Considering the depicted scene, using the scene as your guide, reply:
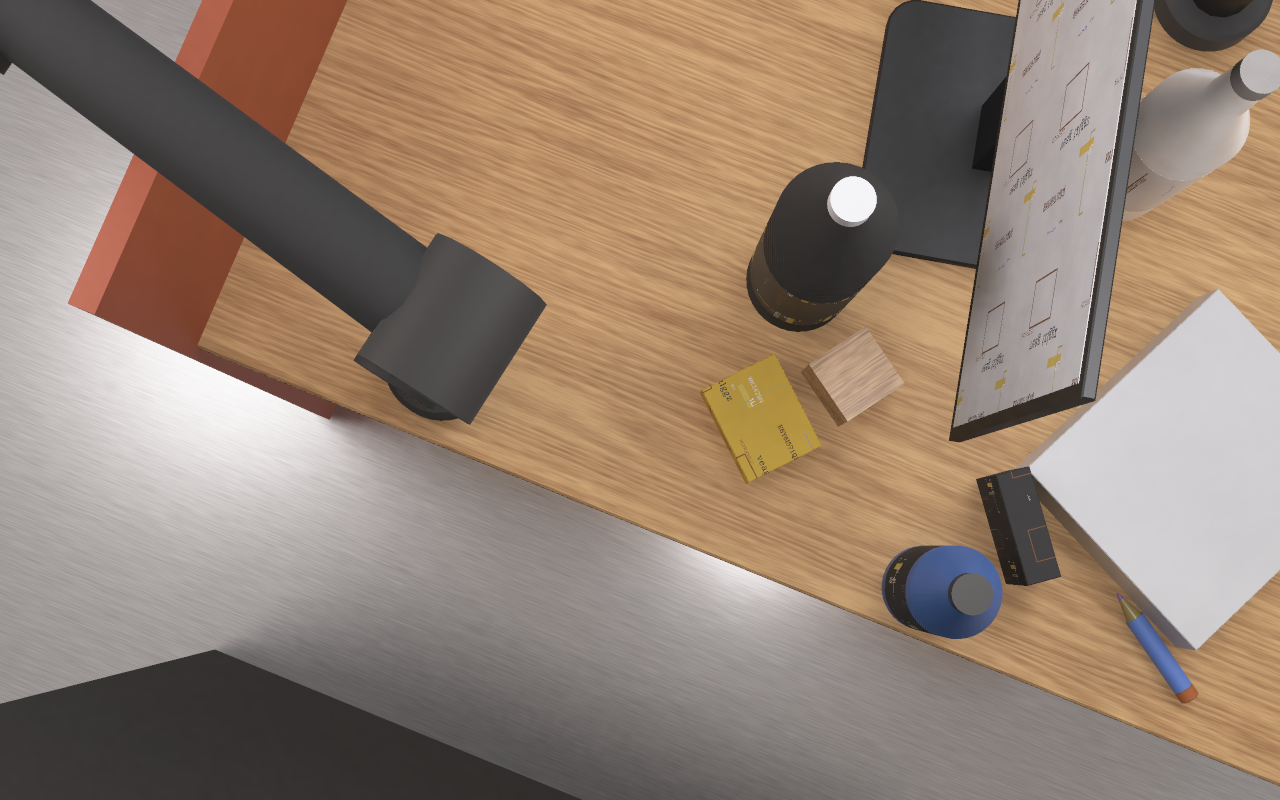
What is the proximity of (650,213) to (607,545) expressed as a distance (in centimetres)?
70.0

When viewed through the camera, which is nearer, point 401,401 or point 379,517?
point 401,401

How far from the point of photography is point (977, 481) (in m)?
1.315

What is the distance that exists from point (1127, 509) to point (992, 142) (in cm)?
31.4

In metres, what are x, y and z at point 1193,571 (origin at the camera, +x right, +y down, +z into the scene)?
(0.444, 0.138, 1.267)

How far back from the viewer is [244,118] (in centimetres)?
83.9

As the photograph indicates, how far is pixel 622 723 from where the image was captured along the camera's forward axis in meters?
1.928

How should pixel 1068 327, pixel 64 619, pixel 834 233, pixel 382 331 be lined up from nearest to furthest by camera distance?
pixel 382 331 → pixel 1068 327 → pixel 834 233 → pixel 64 619

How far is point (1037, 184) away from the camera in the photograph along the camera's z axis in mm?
1033

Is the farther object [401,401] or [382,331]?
[401,401]

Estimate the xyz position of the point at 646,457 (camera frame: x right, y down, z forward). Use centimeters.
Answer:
(0.5, 4.8, 131.7)

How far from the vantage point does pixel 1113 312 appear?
1.334m

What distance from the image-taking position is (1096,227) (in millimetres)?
871

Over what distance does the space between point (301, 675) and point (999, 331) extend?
1146 millimetres

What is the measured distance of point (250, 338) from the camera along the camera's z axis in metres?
1.321

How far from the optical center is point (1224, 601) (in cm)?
126.5

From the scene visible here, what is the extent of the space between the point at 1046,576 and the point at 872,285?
281 mm
